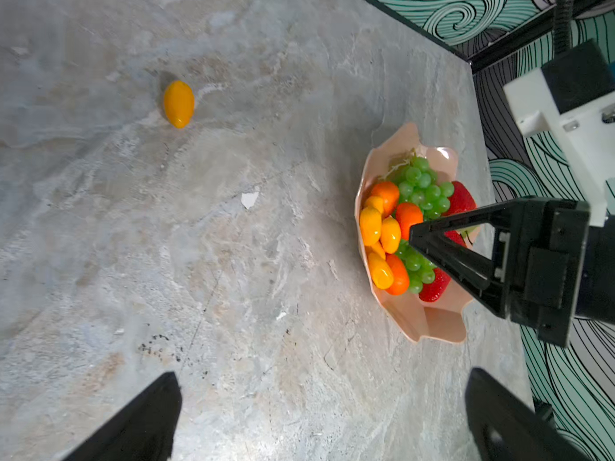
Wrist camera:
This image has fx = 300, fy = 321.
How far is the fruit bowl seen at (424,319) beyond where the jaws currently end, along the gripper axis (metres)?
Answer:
About 0.199 metres, forward only.
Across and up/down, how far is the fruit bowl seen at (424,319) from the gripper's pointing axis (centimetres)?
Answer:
Aligning the claw with the fruit bowl seen at (424,319) in the end effector's frame takes 11.8 centimetres right and 17.8 centimetres down.
